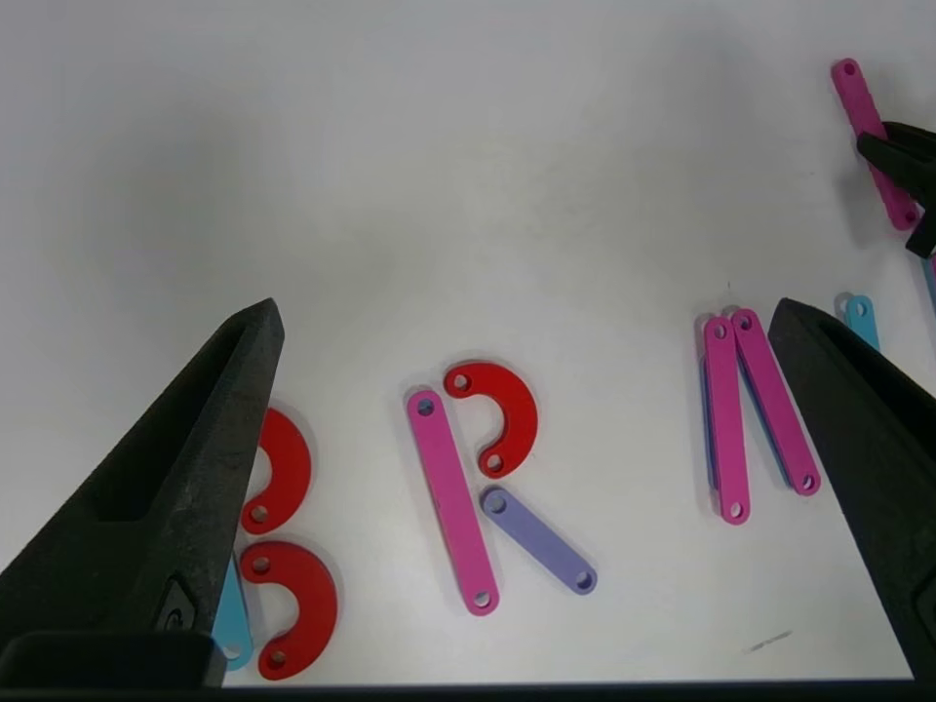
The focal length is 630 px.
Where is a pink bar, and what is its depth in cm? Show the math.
Pixel: (425, 410)
Edge pixels: (420, 391), (486, 614)
Span in the image = √((486 − 420)² + (614 − 391)²) = 233 px
True span ≈ 13.3 cm
Distance = focal length × true span ÷ span in the image = 630 × 13.3 ÷ 233 = 36.0 cm
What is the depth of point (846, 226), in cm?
43.6
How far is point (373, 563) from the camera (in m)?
0.352
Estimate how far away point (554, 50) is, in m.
0.394
